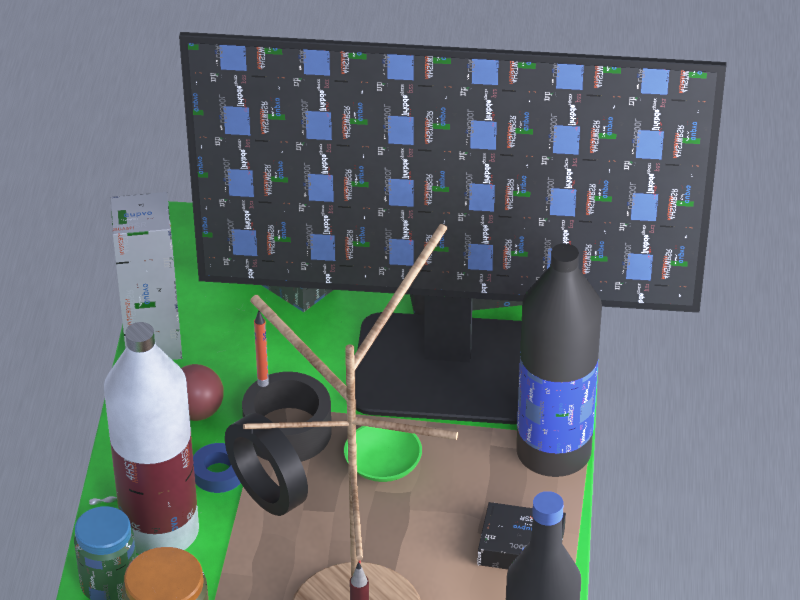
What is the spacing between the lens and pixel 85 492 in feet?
9.507

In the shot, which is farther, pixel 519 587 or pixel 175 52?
pixel 175 52

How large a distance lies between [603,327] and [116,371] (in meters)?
1.575

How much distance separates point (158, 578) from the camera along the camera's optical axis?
2.647 m

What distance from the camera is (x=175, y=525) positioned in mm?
2798

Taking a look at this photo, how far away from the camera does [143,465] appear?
272.1cm

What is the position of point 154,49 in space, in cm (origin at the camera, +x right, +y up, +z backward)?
(-45.3, 46.2, -465.0)

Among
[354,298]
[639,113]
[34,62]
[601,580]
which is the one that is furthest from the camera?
[34,62]

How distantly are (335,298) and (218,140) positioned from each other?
1.248ft

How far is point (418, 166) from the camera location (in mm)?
2815

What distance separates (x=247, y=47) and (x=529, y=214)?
1.244ft

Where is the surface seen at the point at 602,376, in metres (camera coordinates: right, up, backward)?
(0.324, -0.122, -4.032)

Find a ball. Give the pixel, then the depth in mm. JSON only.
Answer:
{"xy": [202, 391], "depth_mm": 2935}

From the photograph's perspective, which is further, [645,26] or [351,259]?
[645,26]

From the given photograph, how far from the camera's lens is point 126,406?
266.7cm

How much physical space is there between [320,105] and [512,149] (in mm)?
217

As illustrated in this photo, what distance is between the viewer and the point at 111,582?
274.7 cm

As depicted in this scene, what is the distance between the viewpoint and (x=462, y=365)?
9.943 ft
